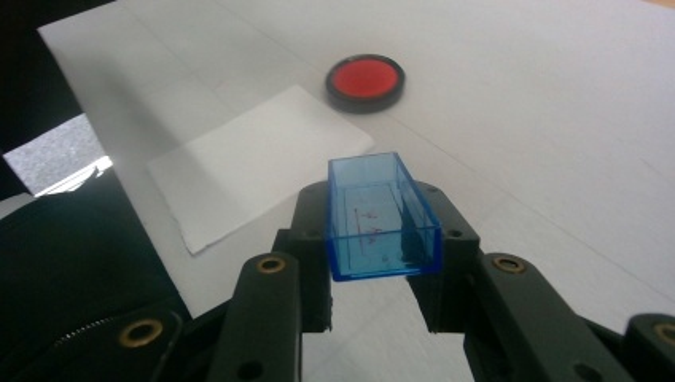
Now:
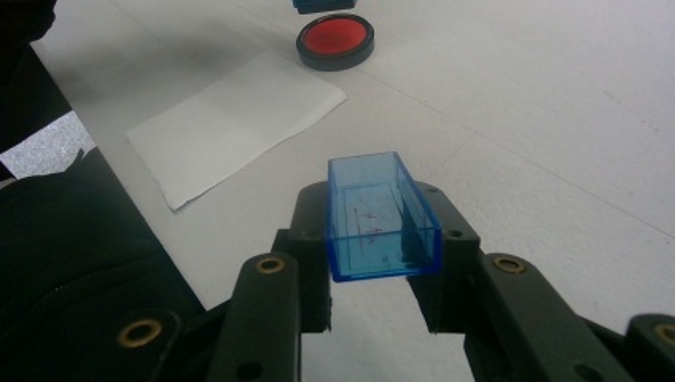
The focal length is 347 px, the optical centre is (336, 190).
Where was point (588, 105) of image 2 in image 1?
[626, 174]
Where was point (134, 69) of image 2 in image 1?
[158, 94]
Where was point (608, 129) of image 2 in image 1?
[649, 203]
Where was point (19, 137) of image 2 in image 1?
[29, 136]
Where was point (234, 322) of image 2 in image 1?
on the gripper
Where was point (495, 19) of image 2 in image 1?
[528, 73]
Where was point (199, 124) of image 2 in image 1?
[222, 160]
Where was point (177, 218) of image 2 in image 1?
[195, 263]
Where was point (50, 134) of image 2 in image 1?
[59, 134]
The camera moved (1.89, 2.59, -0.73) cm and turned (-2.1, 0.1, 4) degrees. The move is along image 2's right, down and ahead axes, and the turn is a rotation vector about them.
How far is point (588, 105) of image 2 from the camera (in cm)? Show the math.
In image 1: (626, 174)
Lens distortion: small
Without the rotation = (626, 174) rotated by (2.1, -0.1, -4) degrees = (624, 141)
Disparity in x = 624 − 588 = 36 px
Pixels from centre = 624 − 336 = 288 px
Depth = (focal length × move right − pixels from centre × move ahead) ÷ disparity = (347 × 1.89 − 288 × (-0.73)) ÷ 36 = (655.83 − (-210.24)) ÷ 36 = 866.07 ÷ 36 = 24.1 cm
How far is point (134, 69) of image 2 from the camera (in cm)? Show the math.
In image 1: (158, 94)
Lens distortion: small
Without the rotation = (158, 94) rotated by (2.1, -0.1, -4) degrees = (149, 93)
Disparity in y = 93 − 69 = 24 px
Pixels from centre = 93 − 190 = -97 px
Depth = (focal length × move down − pixels from centre × move ahead) ÷ disparity = (347 × 2.59 − (-97) × (-0.73)) ÷ 24 = (898.73 − 70.81) ÷ 24 = 827.92 ÷ 24 = 34.5 cm
